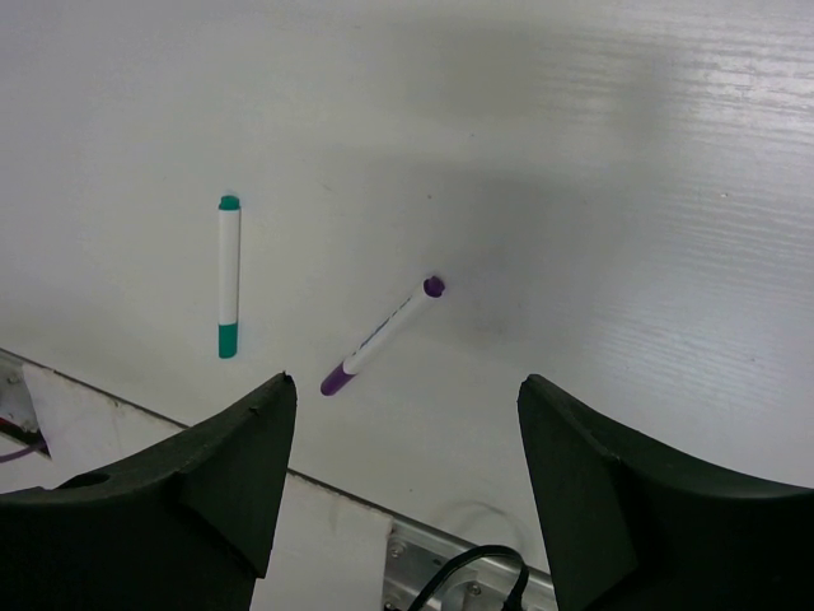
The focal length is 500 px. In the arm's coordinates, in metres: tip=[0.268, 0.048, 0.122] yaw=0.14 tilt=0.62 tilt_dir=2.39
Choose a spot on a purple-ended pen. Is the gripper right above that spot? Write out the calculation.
Purple-ended pen: at (430, 289)
Where the gripper would land: (514, 262)
Gap right in the picture ≈ -0.045 m
Gap up in the picture ≈ -0.021 m
Picture right, in the arm's axes = (cos(yaw), sin(yaw)) = (cos(0.14), sin(0.14)) = (0.990, 0.140)
Picture up, in the arm's axes = (-sin(yaw), cos(yaw)) = (-0.140, 0.990)
Move = gap right × picture right + gap up × picture up = -0.045 × (0.990, 0.140) + (-0.021) × (-0.140, 0.990) = (-0.042, -0.027) m
New position = tip + move = (0.268, 0.048) + (-0.042, -0.027) = (0.226, 0.021) m
Distance to move = √((-0.042)² + (-0.027)²) = 0.050 m
Lined up (within 0.02 m)? 0.050 ≥ 0.02, so no
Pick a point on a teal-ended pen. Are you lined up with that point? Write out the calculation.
Teal-ended pen: at (230, 204)
Where the gripper would land: (514, 262)
Gap right in the picture ≈ -0.185 m
Gap up in the picture ≈ 0.018 m
Picture right, in the arm's axes = (cos(yaw), sin(yaw)) = (cos(0.14), sin(0.14)) = (0.990, 0.140)
Picture up, in the arm's axes = (-sin(yaw), cos(yaw)) = (-0.140, 0.990)
Move = gap right × picture right + gap up × picture up = -0.185 × (0.990, 0.140) + 0.018 × (-0.140, 0.990) = (-0.186, -0.008) m
New position = tip + move = (0.268, 0.048) + (-0.186, -0.008) = (0.082, 0.040) m
Distance to move = √((-0.186)² + (-0.008)²) = 0.186 m
Lined up (within 0.02 m)? 0.186 ≥ 0.02, so no
